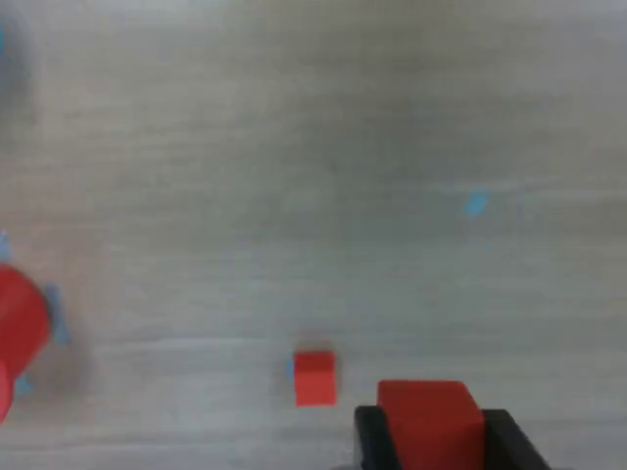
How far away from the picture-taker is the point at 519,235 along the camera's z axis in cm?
36.7

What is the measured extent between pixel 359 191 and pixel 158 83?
0.427 ft

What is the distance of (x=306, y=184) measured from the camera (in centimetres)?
35.7

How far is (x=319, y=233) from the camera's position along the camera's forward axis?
36.8 cm

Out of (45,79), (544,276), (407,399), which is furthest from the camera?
(544,276)

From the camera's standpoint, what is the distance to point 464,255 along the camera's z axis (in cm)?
37.2

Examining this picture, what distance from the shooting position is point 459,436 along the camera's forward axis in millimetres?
147

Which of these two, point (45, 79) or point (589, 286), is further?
point (589, 286)

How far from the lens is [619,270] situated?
1.232 feet

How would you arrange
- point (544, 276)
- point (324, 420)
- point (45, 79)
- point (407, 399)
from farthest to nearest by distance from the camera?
point (324, 420) → point (544, 276) → point (45, 79) → point (407, 399)

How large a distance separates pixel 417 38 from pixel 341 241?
125 millimetres

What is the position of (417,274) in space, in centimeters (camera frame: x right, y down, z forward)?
(6.6, 2.4, 37.7)

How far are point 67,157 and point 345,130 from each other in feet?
0.534

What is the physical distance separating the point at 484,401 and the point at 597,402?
0.075m

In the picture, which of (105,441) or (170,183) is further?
(105,441)

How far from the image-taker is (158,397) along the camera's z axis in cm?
41.0

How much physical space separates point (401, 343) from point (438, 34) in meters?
0.192

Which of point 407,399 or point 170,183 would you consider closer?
point 407,399

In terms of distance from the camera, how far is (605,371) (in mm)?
401

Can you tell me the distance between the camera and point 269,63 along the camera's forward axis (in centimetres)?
33.3

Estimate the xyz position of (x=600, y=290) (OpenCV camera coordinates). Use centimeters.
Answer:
(18.1, 3.4, 38.0)

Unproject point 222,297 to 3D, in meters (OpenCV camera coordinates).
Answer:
(-0.058, 0.039, 0.384)

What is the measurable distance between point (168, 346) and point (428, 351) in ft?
0.562
